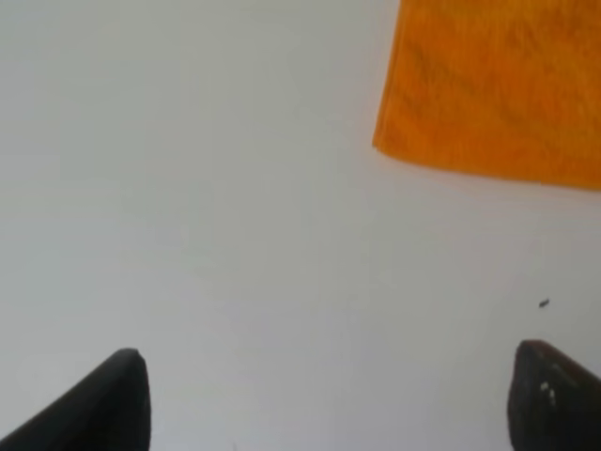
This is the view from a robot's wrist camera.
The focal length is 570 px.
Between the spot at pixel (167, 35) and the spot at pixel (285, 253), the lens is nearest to the spot at pixel (285, 253).
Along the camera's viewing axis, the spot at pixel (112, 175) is 41.4 centimeters out.
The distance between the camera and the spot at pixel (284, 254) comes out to 37.5 centimeters.
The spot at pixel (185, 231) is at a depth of 39.1 centimeters.
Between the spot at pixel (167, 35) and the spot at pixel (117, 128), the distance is 8.5 centimeters.
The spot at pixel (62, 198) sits 41.3 centimeters from the camera.
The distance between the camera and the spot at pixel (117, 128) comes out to 42.6 centimeters.
